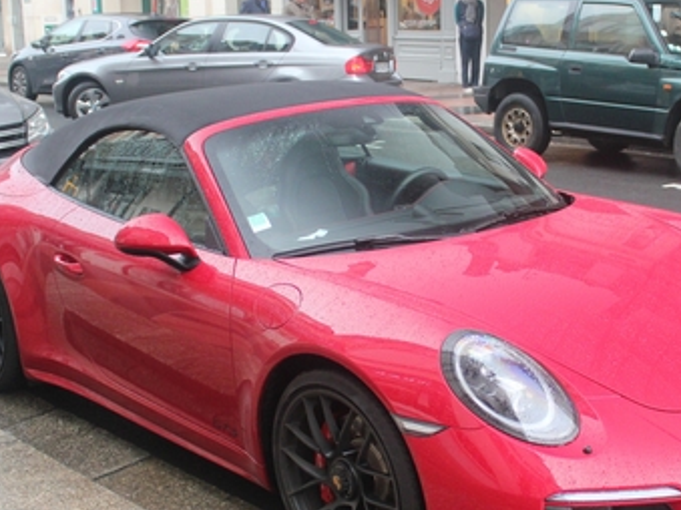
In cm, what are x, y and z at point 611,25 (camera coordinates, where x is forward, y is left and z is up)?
(1181, -269, 228)

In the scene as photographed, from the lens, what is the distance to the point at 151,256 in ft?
13.2

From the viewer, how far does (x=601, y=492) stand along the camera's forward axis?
9.63 feet

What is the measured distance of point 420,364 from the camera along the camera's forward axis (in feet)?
10.5

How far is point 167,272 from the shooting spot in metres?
4.10

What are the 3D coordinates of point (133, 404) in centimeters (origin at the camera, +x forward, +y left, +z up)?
(446, 75, -55)

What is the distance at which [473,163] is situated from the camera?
181 inches

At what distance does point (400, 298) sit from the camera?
3480 millimetres

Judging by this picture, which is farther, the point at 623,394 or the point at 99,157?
the point at 99,157

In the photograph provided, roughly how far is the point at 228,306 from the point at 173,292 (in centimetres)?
31

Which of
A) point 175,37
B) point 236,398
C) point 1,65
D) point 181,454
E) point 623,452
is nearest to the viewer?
point 623,452

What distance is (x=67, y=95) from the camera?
17.2 m

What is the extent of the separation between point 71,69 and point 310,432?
14556 mm

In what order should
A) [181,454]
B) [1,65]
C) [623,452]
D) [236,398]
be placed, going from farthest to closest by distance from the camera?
[1,65]
[181,454]
[236,398]
[623,452]

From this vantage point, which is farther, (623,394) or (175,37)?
(175,37)

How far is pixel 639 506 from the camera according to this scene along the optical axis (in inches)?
117

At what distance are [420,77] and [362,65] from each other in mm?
7436

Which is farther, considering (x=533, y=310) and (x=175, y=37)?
(x=175, y=37)

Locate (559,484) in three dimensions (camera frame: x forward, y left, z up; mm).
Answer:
(2936, -540, -568)

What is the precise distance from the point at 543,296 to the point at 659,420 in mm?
607

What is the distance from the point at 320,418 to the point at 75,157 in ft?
6.46

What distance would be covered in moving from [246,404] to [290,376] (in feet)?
0.75

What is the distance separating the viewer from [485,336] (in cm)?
326
